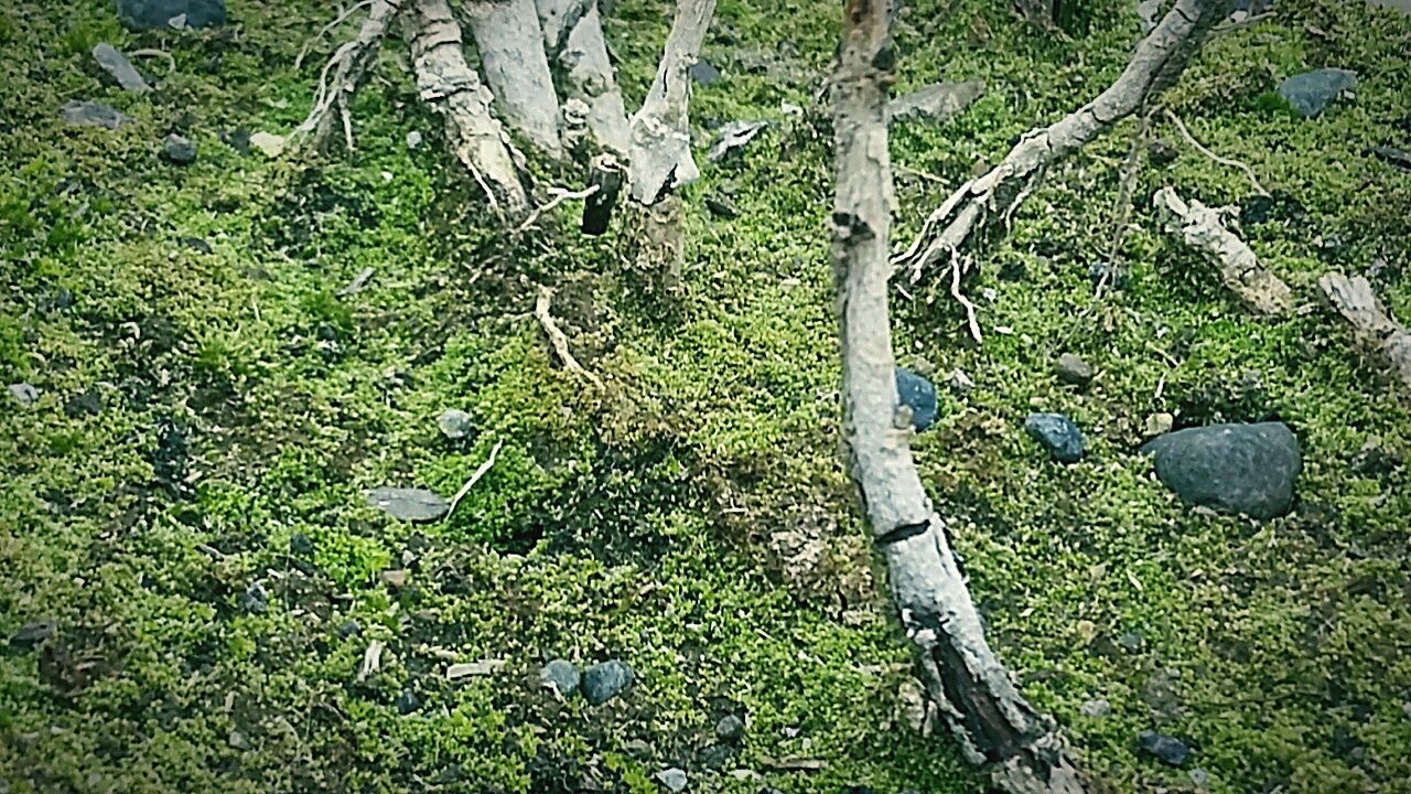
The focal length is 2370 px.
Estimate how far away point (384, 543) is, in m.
1.703
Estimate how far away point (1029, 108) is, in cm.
211.1
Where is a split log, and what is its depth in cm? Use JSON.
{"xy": [1224, 253], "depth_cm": 197.5}
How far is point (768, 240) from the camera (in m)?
1.983
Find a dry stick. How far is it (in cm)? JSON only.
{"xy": [1213, 154], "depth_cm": 191.3}
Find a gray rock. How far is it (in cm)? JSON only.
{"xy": [1230, 467], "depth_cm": 177.8}
